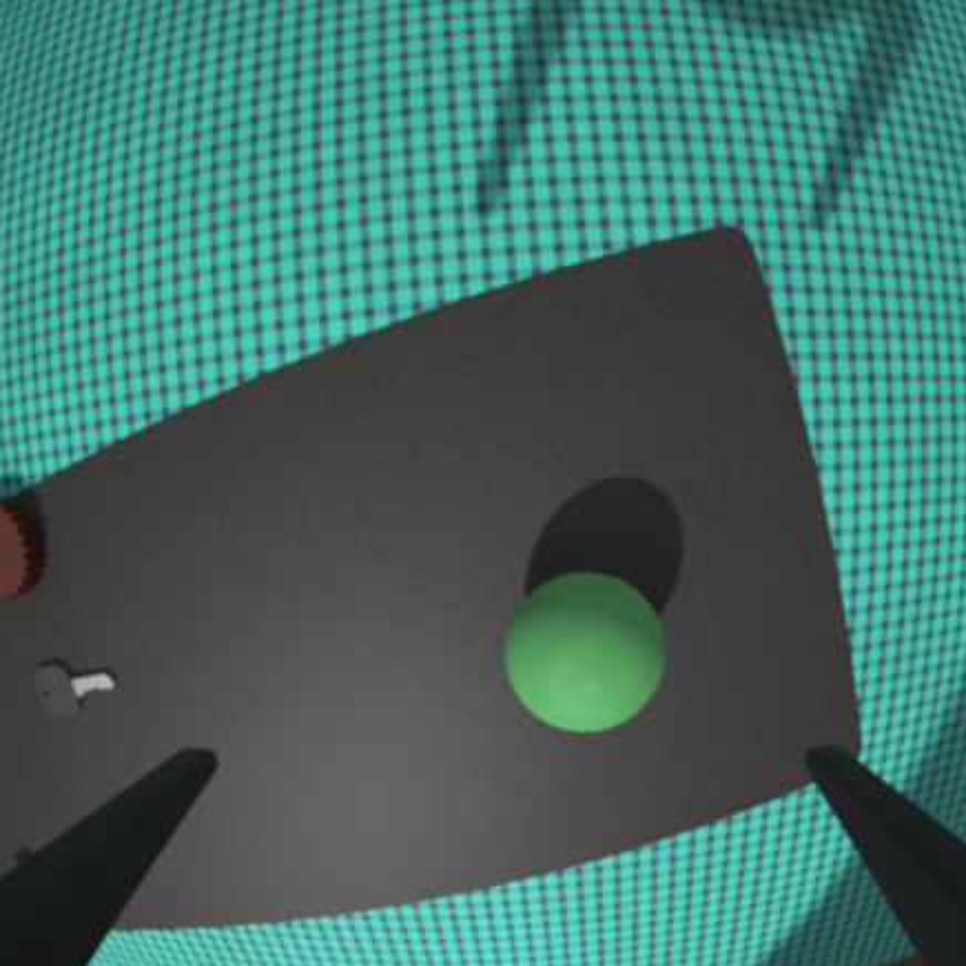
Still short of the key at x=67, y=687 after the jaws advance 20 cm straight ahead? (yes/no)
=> no
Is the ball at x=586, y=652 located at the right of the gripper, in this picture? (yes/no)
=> yes
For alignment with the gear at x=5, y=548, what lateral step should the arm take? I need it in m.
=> 0.234 to the left
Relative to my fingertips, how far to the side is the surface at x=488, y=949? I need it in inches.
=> 0.7 to the left
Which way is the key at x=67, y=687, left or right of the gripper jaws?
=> left
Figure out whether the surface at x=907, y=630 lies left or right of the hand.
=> right
